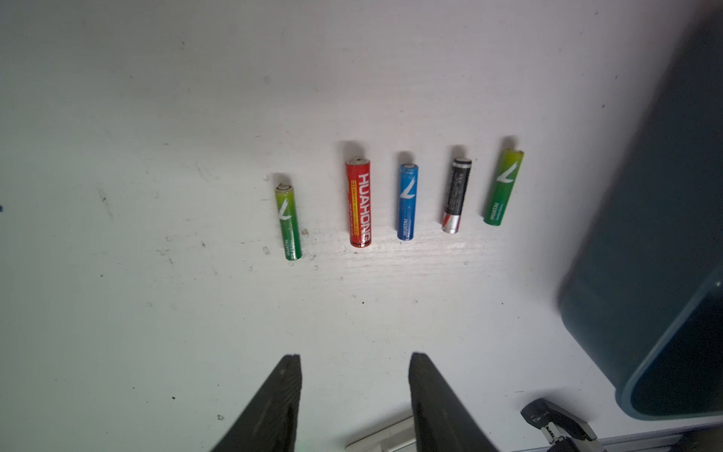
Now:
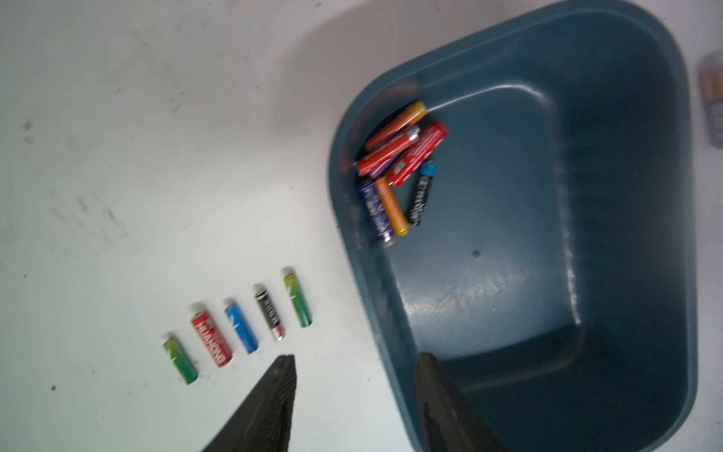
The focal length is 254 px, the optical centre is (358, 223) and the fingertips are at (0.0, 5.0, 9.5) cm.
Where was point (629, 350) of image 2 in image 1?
out of view
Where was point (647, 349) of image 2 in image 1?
out of view
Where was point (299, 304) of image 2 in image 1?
[504, 194]
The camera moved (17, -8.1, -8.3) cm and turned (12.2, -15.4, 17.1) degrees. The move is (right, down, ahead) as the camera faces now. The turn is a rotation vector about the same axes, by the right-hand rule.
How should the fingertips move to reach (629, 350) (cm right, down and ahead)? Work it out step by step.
In image 1: out of view, so can't triangulate
Depth by eye ~ 16.8 cm
Right of the camera ~ 18.0 cm
Down from the camera ~ 7.9 cm
From the fingertips = (right, down, depth) - fingertips = (18.0, 7.9, 16.8) - (0.0, 5.0, 9.5) = (18.0, 2.9, 7.3) cm
If I closed now, would that point be between the fingertips? no
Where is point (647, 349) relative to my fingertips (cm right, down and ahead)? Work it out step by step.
In image 1: out of view, so can't triangulate
Depth by eye ~ 15.7 cm
Right of the camera ~ 18.0 cm
Down from the camera ~ 7.4 cm
From the fingertips = (right, down, depth) - fingertips = (18.0, 7.4, 15.7) - (0.0, 5.0, 9.5) = (18.0, 2.4, 6.2) cm
If I closed now, would that point be between the fingertips? no
